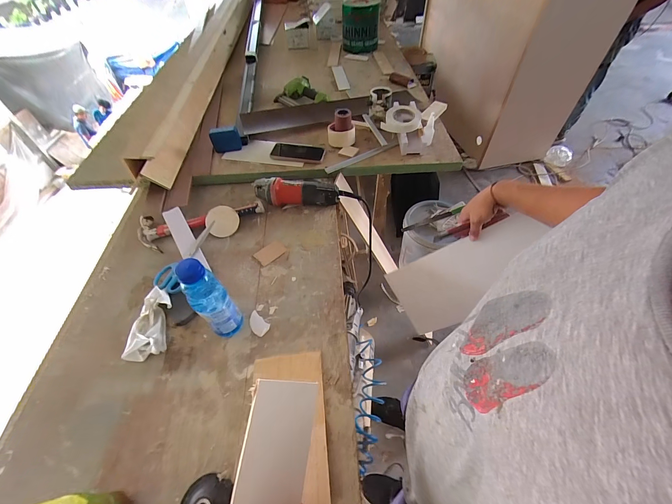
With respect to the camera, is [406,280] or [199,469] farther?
[406,280]

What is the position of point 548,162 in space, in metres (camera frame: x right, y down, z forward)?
(1.695, -0.718, 2.307)

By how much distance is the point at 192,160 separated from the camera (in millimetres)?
890

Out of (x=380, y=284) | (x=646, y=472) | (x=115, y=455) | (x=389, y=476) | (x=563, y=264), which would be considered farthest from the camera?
(x=380, y=284)

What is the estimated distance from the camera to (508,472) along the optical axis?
184 mm

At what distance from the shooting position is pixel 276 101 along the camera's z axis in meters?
1.122

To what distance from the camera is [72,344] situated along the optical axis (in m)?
0.595

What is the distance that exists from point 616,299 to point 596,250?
1.96 inches

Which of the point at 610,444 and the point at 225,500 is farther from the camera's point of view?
the point at 225,500

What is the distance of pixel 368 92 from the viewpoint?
121.5cm

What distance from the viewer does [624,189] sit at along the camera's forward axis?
0.740 feet

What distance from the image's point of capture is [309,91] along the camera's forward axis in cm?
117.2

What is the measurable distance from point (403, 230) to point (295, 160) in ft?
2.254

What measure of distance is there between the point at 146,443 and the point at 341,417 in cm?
33.7

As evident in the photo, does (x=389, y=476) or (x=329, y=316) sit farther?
(x=389, y=476)

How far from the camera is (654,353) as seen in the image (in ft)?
0.448

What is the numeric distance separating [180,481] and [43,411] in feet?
0.972

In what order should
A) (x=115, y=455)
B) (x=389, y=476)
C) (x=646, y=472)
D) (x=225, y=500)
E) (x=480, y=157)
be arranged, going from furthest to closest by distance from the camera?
1. (x=480, y=157)
2. (x=389, y=476)
3. (x=115, y=455)
4. (x=225, y=500)
5. (x=646, y=472)

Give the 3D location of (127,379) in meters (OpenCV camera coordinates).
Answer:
(-0.402, 0.247, 0.558)

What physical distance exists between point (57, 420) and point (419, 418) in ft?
2.051

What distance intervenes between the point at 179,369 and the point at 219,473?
203mm

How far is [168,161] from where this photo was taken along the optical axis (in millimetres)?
841

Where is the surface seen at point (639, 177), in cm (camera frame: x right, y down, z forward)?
(23.4, -5.7, 22.3)
